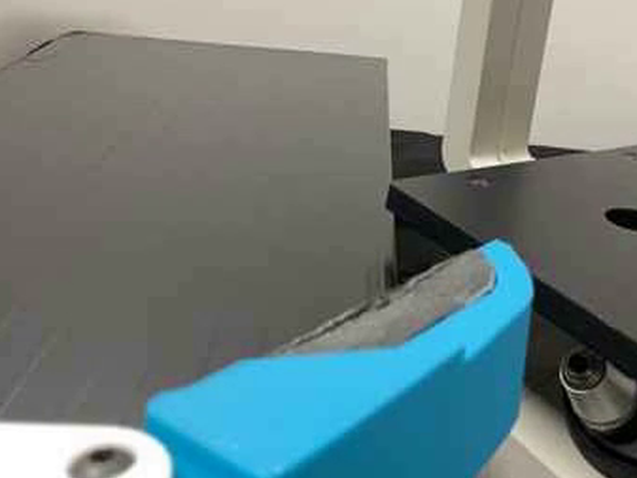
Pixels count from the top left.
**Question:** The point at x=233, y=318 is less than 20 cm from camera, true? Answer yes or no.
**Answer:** no

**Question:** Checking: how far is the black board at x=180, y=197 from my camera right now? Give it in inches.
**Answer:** 17.1 in

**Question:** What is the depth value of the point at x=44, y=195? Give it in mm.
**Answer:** 429 mm

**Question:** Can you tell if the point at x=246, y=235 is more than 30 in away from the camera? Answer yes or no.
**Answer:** no

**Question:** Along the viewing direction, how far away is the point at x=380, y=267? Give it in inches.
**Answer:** 14.6 in

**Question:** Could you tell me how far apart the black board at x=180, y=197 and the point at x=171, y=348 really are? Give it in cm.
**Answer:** 13.6 cm

